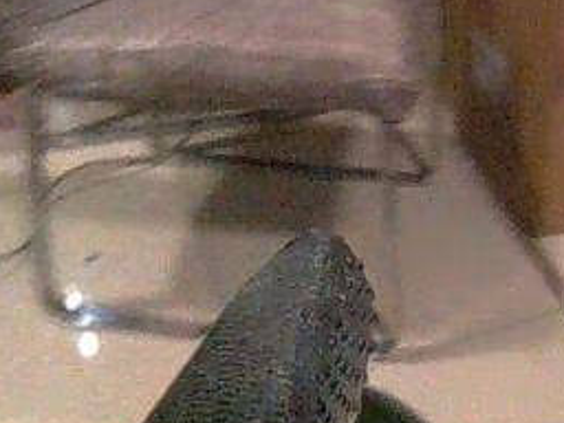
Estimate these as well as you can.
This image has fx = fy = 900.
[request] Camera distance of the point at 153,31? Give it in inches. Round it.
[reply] 36 inches
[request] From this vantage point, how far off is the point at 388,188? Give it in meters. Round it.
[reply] 0.94 meters
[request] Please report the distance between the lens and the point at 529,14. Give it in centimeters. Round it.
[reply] 104 centimeters
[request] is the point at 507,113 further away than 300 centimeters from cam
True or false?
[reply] false
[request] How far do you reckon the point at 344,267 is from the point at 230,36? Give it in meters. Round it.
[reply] 0.81 meters
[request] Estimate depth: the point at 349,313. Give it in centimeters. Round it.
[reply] 9 centimeters
